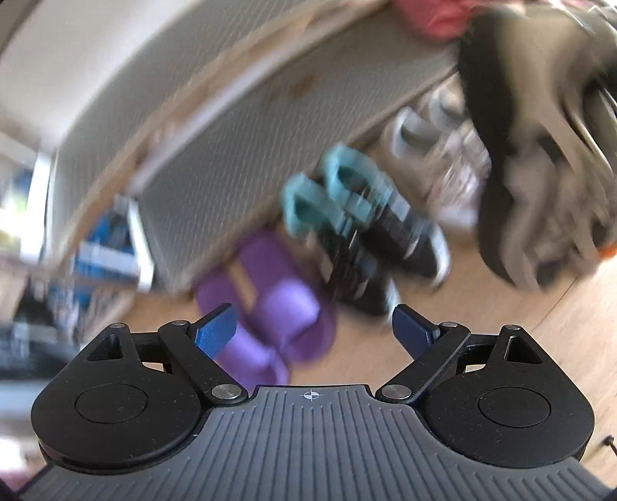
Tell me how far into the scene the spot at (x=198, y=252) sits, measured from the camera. 50.9 cm
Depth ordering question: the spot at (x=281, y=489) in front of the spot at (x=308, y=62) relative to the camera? yes
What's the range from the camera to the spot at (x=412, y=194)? 43.5 cm
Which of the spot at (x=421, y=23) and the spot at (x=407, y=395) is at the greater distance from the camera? the spot at (x=421, y=23)
